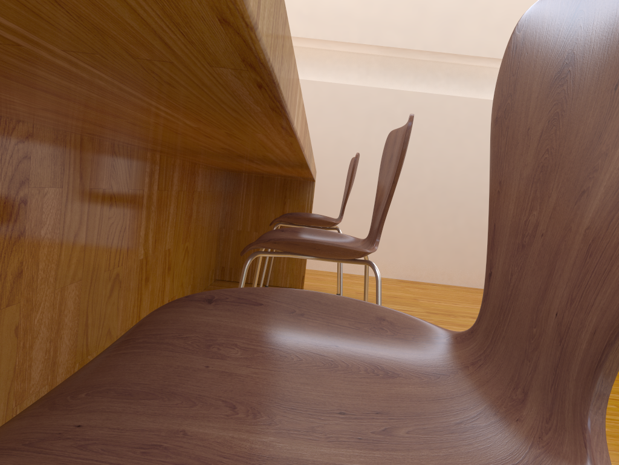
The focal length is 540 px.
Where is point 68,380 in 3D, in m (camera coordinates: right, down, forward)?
(-0.16, 0.10, 0.37)

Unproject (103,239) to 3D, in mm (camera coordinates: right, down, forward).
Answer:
(-473, 16, 1229)

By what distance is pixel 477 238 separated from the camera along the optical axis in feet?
11.4

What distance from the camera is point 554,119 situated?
0.39 m

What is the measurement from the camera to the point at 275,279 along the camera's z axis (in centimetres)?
275

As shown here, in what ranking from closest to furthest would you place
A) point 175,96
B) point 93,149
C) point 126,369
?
point 126,369 → point 175,96 → point 93,149

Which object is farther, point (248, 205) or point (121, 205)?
point (248, 205)

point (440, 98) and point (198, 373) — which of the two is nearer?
point (198, 373)

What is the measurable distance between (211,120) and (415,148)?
9.92ft

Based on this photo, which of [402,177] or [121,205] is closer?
[121,205]

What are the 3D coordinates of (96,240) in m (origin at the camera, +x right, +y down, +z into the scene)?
(-0.47, 0.02, 1.19)

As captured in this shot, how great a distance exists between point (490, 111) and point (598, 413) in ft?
11.2

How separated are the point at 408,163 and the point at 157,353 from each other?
10.4ft

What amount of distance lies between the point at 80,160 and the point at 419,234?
8.80 feet

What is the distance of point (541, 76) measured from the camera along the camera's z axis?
16.9 inches

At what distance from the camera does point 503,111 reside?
1.60ft

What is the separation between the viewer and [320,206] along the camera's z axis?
3.48m

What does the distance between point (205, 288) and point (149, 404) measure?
2.23 m

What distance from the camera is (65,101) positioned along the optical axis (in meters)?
0.53

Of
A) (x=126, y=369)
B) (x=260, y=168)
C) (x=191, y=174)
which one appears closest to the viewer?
(x=126, y=369)

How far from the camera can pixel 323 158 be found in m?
3.46

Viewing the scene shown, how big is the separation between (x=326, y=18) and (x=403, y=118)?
2.61 feet

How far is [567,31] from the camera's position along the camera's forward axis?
405 millimetres
